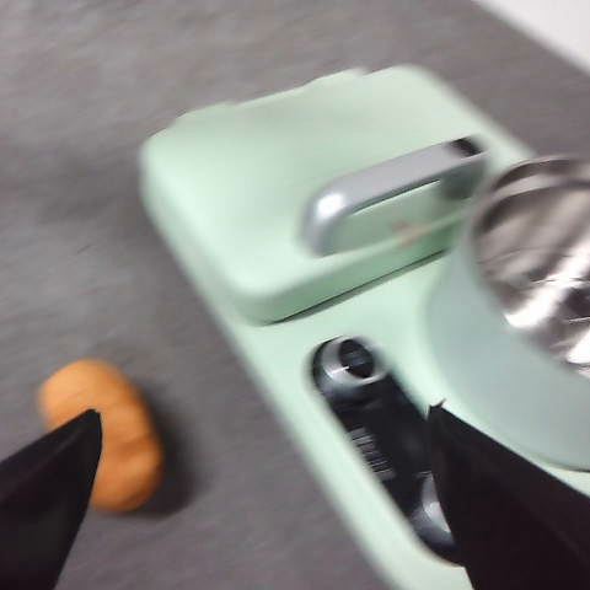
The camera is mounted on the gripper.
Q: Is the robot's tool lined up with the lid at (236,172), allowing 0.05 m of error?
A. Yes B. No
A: A. Yes
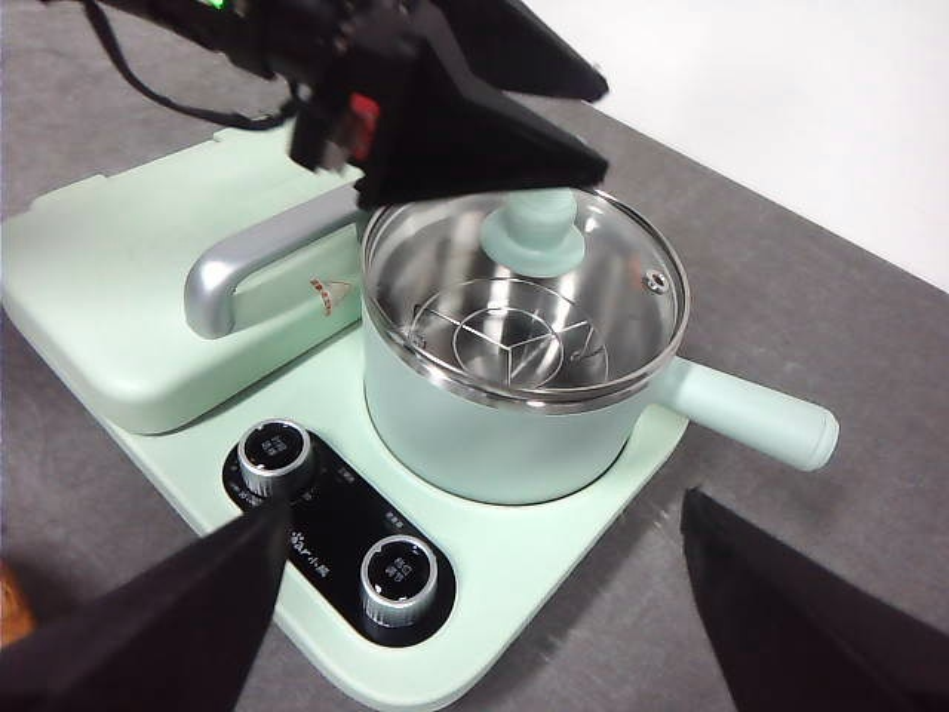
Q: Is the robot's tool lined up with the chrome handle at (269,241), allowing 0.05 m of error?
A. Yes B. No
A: B. No
